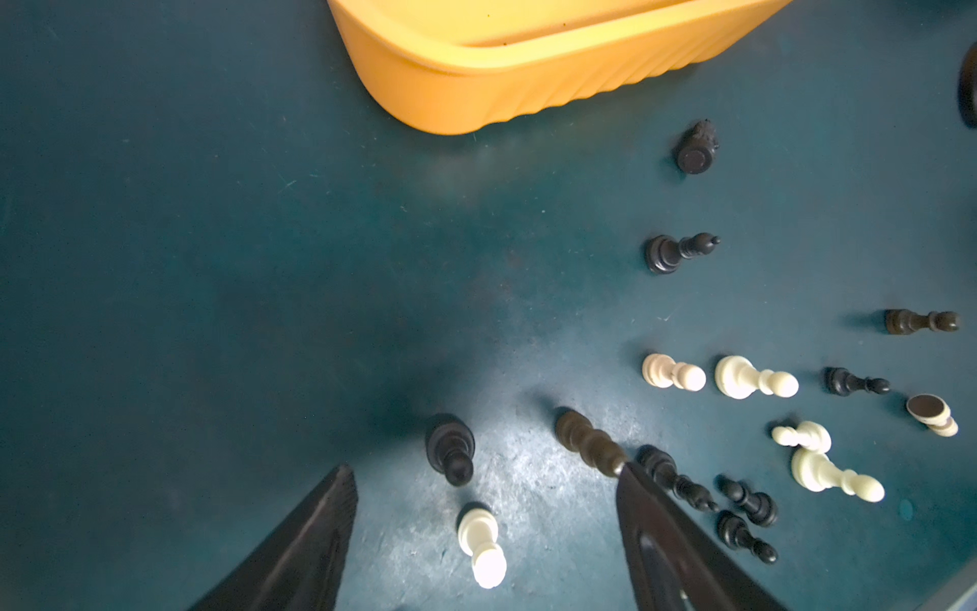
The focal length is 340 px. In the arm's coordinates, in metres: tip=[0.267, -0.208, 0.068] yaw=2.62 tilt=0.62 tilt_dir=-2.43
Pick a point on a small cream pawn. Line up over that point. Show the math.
Small cream pawn: pixel (481, 545)
Going straight down, the gripper lands at: (465, 454)
Offset right in the image ≈ 0.008 m
Offset up in the image ≈ -0.034 m
Image right, in the arm's axes = (cos(yaw), sin(yaw)) = (cos(2.62), sin(2.62)) = (-0.867, 0.498)
Image up, in the arm's axes = (-sin(yaw), cos(yaw)) = (-0.498, -0.867)
Move = offset right × image right + offset up × image up = 0.008 × (-0.867, 0.498) + (-0.034) × (-0.498, -0.867) = (0.010, 0.033) m
New position = tip + move = (0.267, -0.208) + (0.010, 0.033) = (0.277, -0.175) m
Distance to move = √(0.010² + 0.033²) = 0.034 m
Lined up before moving (within 0.02 m)? 0.034 ≥ 0.02, so no
